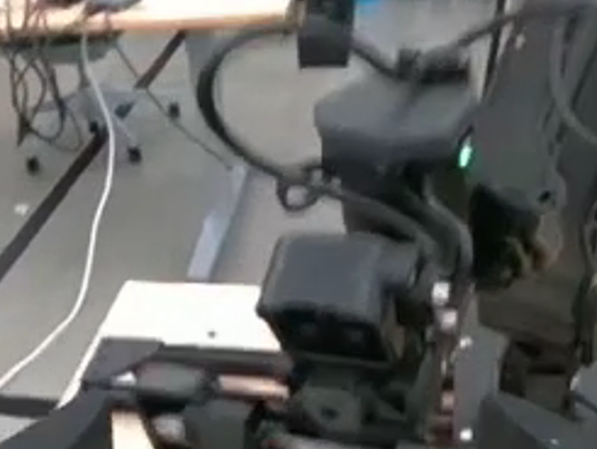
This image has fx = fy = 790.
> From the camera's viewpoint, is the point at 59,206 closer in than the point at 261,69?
Yes.
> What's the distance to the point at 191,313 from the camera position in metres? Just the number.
0.77
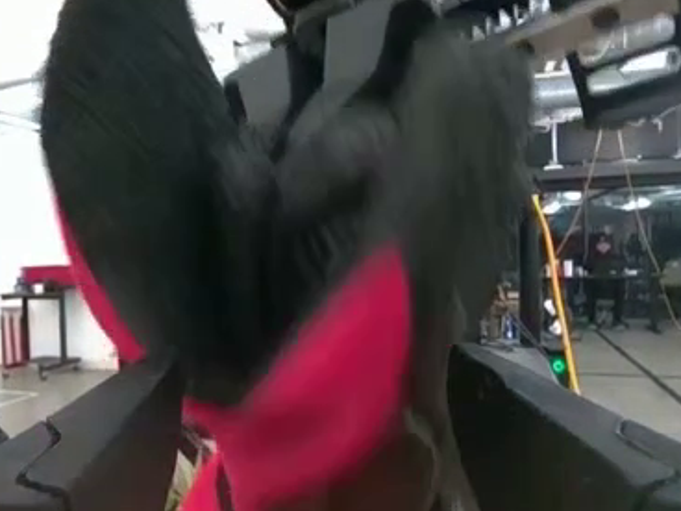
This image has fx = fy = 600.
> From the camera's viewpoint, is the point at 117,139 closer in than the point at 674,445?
No.
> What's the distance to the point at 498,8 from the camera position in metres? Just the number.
0.18
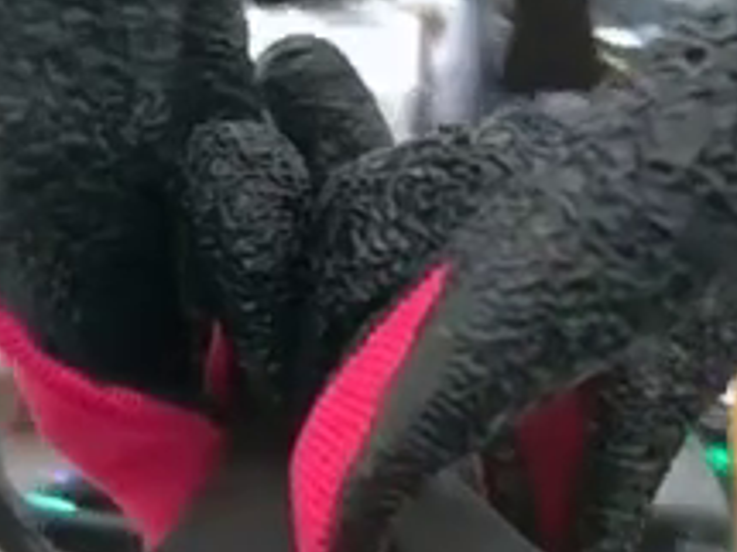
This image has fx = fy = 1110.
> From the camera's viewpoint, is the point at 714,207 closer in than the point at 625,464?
Yes.
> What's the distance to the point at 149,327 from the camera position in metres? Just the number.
0.10
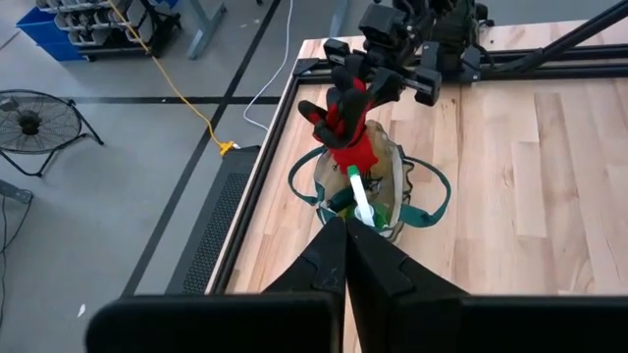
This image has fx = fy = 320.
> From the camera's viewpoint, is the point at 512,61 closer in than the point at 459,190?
No.
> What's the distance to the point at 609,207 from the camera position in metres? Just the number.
0.50
